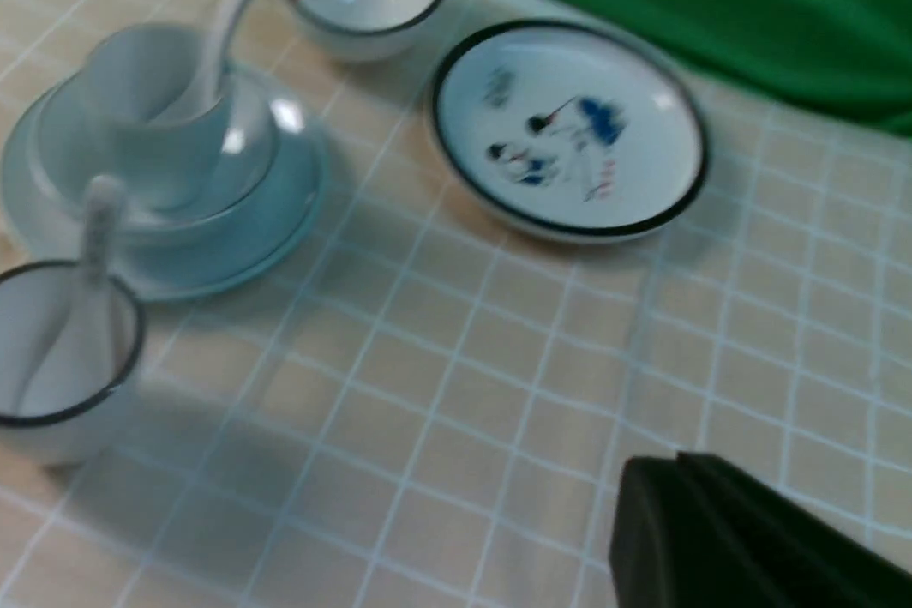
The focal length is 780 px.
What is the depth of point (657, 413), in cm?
42.9
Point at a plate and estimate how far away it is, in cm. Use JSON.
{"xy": [568, 124], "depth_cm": 53.6}
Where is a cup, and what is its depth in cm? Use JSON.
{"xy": [161, 152], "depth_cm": 38.4}
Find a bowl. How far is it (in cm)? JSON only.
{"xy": [336, 21], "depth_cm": 53.4}
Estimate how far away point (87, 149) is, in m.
0.445
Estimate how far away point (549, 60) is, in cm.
56.4
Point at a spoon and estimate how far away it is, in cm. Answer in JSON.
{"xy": [74, 373], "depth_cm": 35.6}
